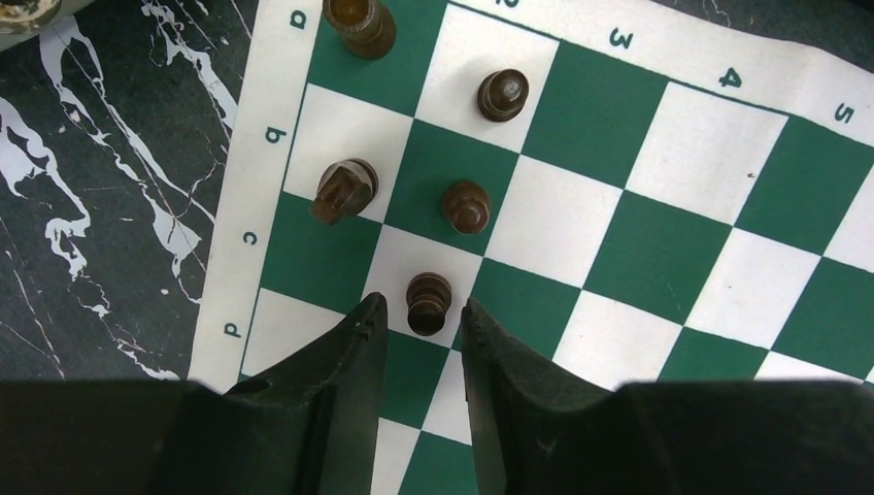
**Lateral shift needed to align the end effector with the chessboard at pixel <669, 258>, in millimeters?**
Just about 85 mm right.

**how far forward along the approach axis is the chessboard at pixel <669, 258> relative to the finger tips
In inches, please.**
0.6 in in the pointing direction.

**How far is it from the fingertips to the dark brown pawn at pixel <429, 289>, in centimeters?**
0.6 cm from the fingertips.

